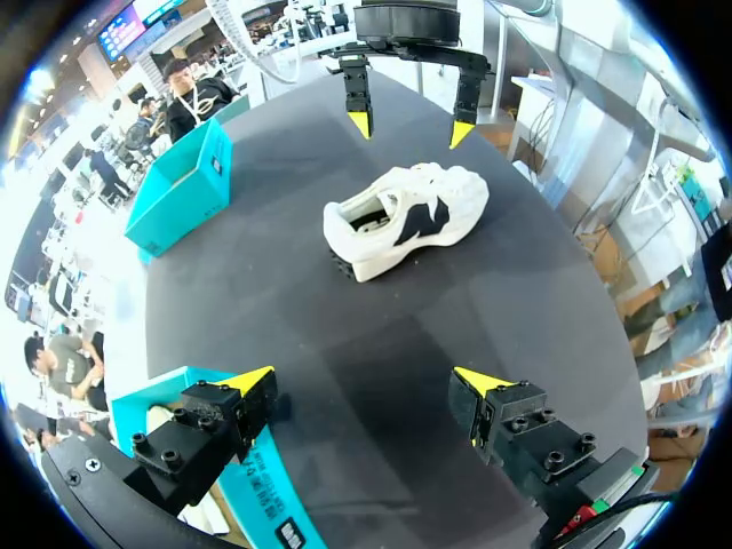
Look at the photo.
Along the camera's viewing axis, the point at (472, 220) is 35.5 cm out.
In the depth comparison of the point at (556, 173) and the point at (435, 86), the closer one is the point at (556, 173).
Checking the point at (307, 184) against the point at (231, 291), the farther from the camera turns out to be the point at (307, 184).
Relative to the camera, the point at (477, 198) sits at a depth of 34.1 cm.
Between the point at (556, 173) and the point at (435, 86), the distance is 221.9 cm.
